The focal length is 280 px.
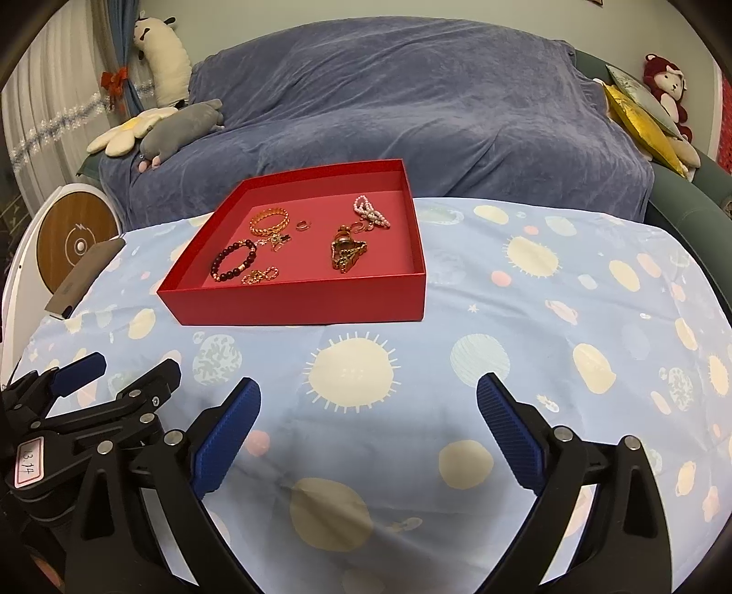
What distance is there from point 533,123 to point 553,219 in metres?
0.673

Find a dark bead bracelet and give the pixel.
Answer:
[233, 260]

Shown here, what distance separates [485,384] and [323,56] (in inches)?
51.77

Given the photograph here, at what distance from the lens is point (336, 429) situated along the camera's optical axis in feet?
0.558

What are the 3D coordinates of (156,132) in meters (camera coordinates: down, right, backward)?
(-0.686, -0.875, -0.779)

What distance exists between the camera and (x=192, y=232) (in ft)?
1.255

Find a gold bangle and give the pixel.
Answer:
(270,220)

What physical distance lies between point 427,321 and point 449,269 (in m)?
0.066

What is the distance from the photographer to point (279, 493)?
0.456 feet

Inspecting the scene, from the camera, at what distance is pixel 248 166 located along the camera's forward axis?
29.97 inches

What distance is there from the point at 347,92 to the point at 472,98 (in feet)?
1.608

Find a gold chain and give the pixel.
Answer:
[261,275]

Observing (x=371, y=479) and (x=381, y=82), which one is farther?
(x=381, y=82)

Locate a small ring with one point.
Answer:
(303,225)

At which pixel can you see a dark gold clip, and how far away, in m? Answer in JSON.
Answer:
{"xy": [348, 253], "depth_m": 0.277}

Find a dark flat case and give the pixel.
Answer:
(85, 277)

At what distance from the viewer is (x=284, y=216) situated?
1.207 feet

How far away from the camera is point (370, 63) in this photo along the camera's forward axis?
85.1 cm

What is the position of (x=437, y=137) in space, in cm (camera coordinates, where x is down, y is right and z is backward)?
(-43.8, 19.7, -67.1)

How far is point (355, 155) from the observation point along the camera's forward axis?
71.8cm

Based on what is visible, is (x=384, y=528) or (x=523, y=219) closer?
(x=384, y=528)

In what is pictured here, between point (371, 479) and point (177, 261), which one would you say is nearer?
point (371, 479)

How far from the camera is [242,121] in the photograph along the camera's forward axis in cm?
100.9
